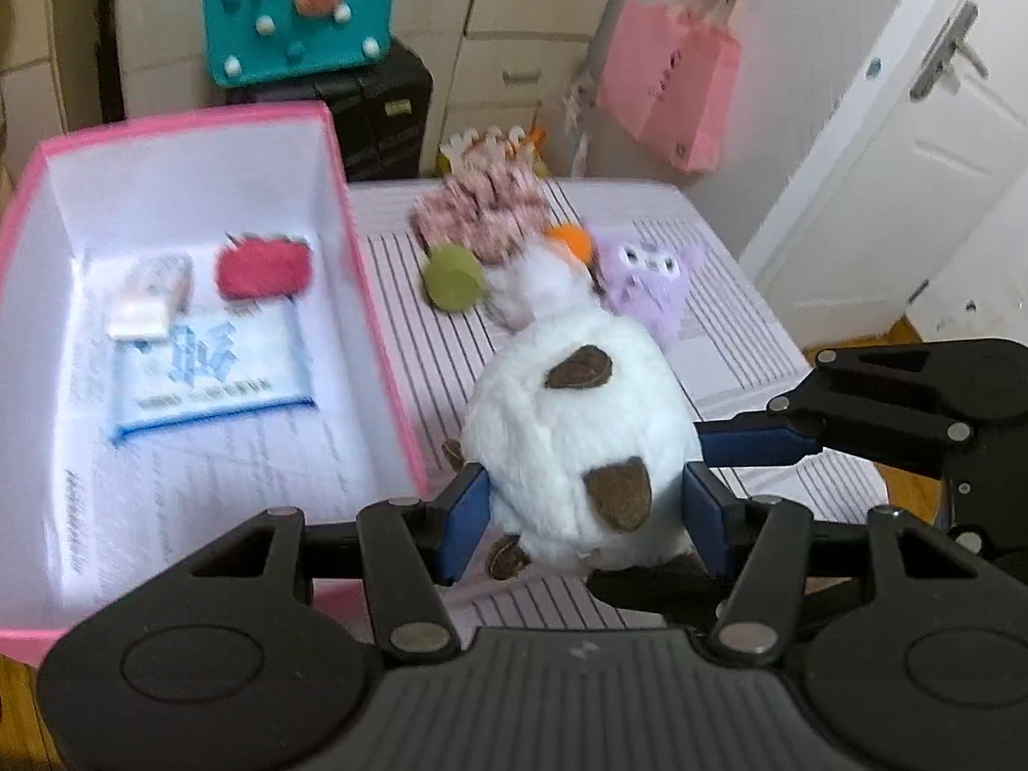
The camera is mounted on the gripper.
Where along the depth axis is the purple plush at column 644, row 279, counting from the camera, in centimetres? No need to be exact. 41 centimetres
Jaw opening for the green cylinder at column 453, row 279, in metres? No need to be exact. 0.04 metres
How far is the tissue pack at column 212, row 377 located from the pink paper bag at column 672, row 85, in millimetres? 936 millimetres
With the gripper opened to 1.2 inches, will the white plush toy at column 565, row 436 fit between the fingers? no
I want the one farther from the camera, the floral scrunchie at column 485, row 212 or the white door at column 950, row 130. the white door
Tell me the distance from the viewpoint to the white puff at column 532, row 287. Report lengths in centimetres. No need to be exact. 35 centimetres
